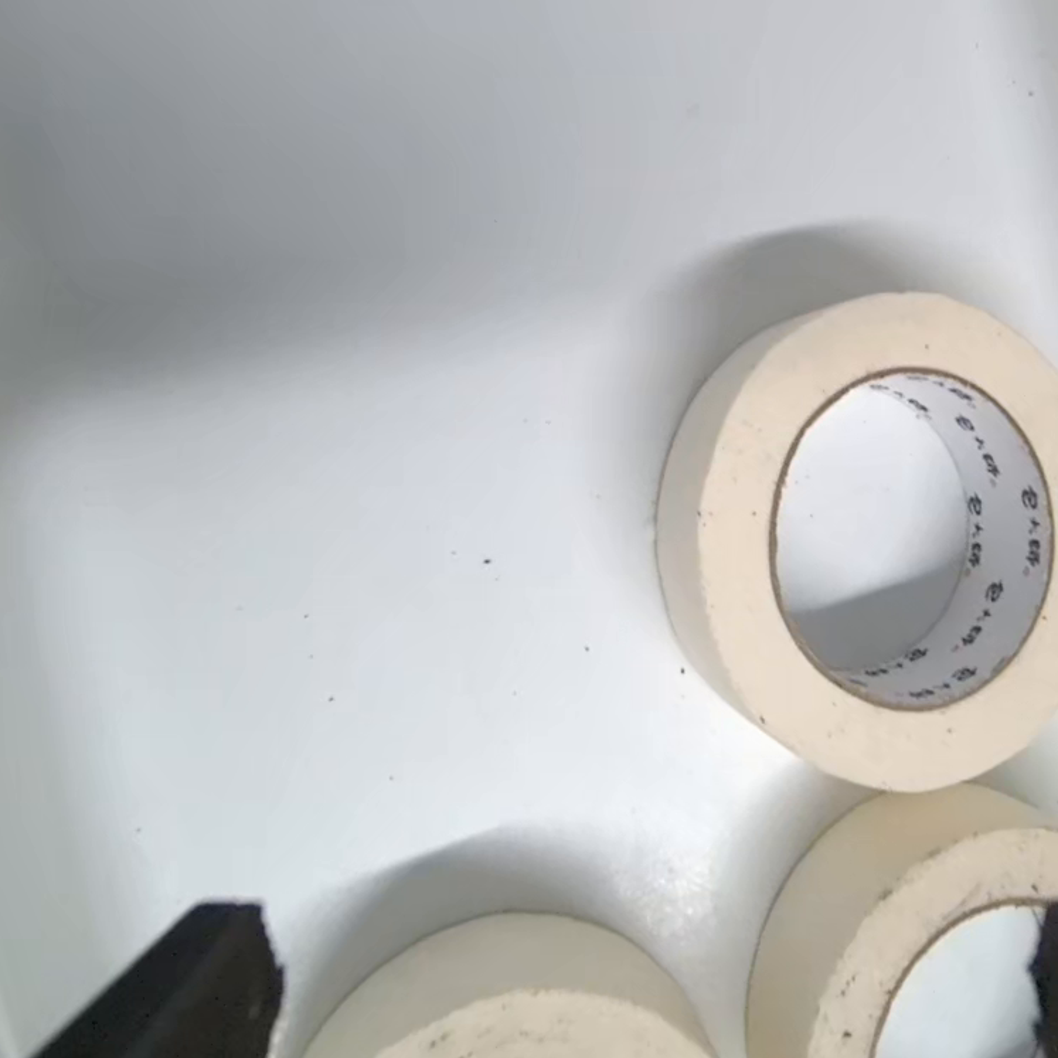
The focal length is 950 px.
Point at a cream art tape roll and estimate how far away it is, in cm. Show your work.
Pixel: (917, 718)
Opposite edges: (750, 717), (1032, 348)
Size in the image = sqrt((1032 - 750)^2 + (717 - 348)^2) = 464 px
True size ≈ 11.4 cm
Depth = focal length * true size / size in the image = 950 * 11.4 / 464 = 23.3 cm
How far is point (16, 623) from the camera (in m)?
0.21
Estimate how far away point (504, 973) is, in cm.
21.3
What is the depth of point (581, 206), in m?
0.25
